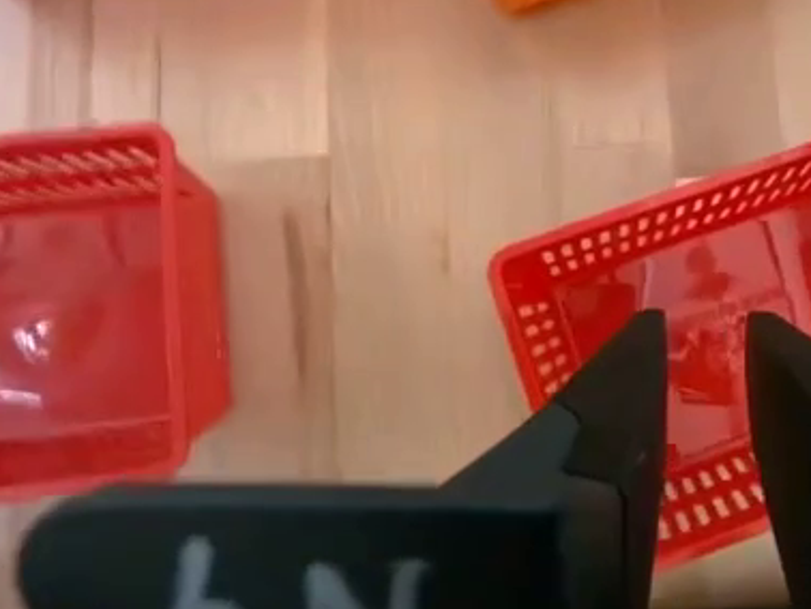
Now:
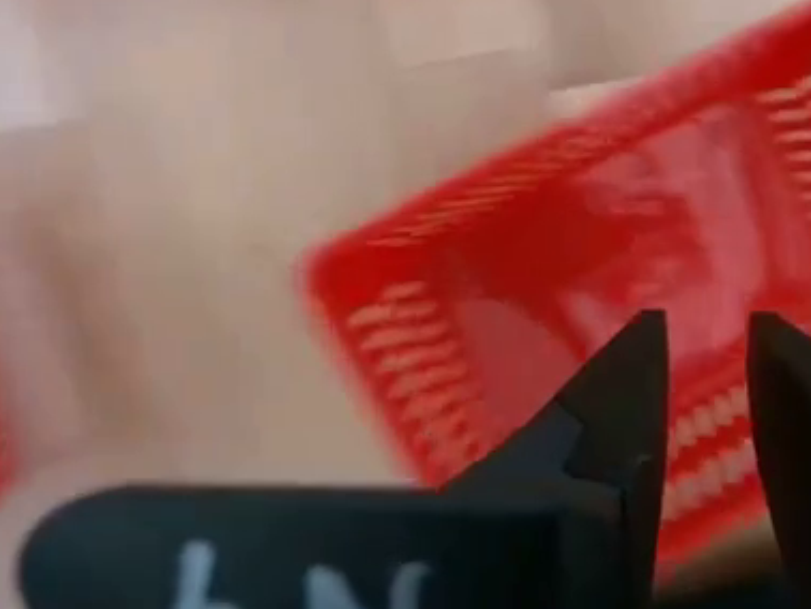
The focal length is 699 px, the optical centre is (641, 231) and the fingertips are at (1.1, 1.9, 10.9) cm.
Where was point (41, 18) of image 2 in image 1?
[334, 87]
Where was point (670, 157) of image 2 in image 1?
[763, 238]
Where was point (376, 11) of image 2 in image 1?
[556, 110]
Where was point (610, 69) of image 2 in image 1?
[722, 167]
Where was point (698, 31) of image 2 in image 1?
[789, 143]
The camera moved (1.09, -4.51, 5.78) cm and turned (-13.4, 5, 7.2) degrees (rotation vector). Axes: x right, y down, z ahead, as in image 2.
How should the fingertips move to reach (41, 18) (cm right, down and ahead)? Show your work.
Same point in image 1: (334, 87)
Lens distortion: small
Corrected for the turn = (334, 87) rotated by (13.4, -5, -7.2) degrees = (202, -56)
Parallax in x = 202 − 41 = 161 px
Pixels from centre = 202 − 641 = -439 px
Depth = (focal length × move right − pixels from centre × move ahead) ÷ parallax = (699 × 1.09 − (-439) × 5.78) ÷ 161 = (761.91 − (-2537.42)) ÷ 161 = 3299.33 ÷ 161 = 20.5 cm
Right of the camera ≈ -17.8 cm
Down from the camera ≈ -6.4 cm
From the fingertips = (right, down, depth) − fingertips = (-17.8, -6.4, 20.5) − (1.1, 1.9, 10.9) = (-18.9, -8.3, 9.6) cm
Would closing now pinch that exact spot? no
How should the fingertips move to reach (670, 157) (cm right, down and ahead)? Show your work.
Same point in image 1: (763, 238)
Lens distortion: small
Corrected for the turn = (763, 238) rotated by (13.4, -5, -7.2) degrees = (693, 61)
Parallax in y = 61 − 157 = -96 px
Pixels from centre = 61 − 231 = -170 px
Depth = (focal length × move down − pixels from centre × move ahead) ÷ parallax = (699 × (-4.51) − (-170) × 5.78) ÷ (-96) = (-3152.49 − (-982.6)) ÷ (-96) = -2169.89 ÷ (-96) = 22.6 cm
Right of the camera = (x − centre x) × depth ÷ focal length = (670 − 641) × 22.6 ÷ 699 = 0.9 cm
Down from the camera = (y − centre y) × depth ÷ focal length = (157 − 231) × 22.6 ÷ 699 = -2.4 cm
From the fingertips = (right, down, depth) − fingertips = (0.9, -2.4, 22.6) − (1.1, 1.9, 10.9) = (-0.2, -4.3, 11.7) cm
Would closing now pinch that exact spot? no
